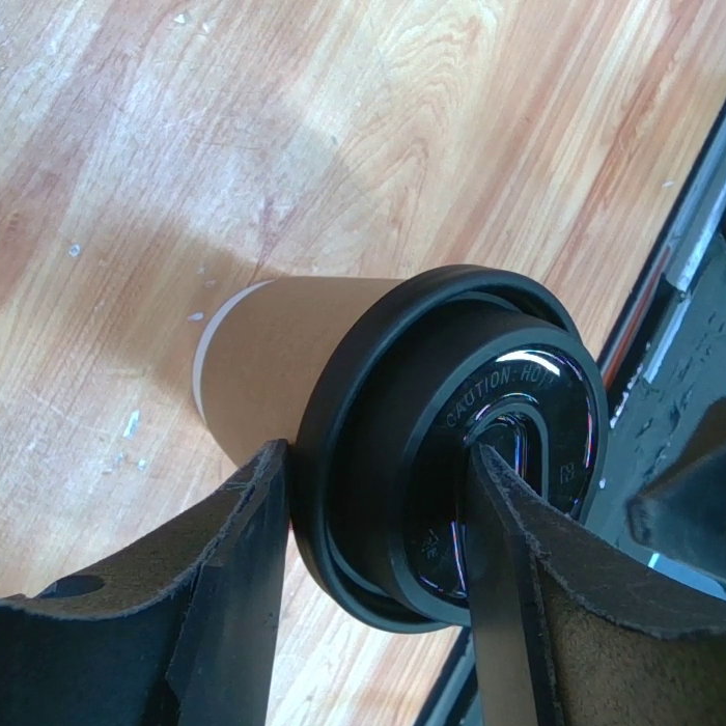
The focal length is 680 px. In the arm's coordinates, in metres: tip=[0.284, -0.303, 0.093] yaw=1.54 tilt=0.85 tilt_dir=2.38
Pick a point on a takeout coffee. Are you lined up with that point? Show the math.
Takeout coffee: at (287, 361)
Spot straight below the gripper: (376, 465)
Offset right in the picture ≈ -0.011 m
Offset up in the picture ≈ 0.021 m
Picture right, in the arm's axes = (cos(yaw), sin(yaw)) = (cos(1.54), sin(1.54)) = (0.031, 1.000)
Picture up, in the arm's axes = (-sin(yaw), cos(yaw)) = (-1.000, 0.031)
Move = offset right × picture right + offset up × picture up = -0.011 × (0.031, 1.000) + 0.021 × (-1.000, 0.031) = (-0.021, -0.010) m
Target = tip + move = (0.284, -0.303) + (-0.021, -0.010) = (0.263, -0.313) m
Length of the move = √((-0.021)² + (-0.010)²) = 0.023 m
Lined up (within 0.02 m)? 0.023 ≥ 0.02, so no
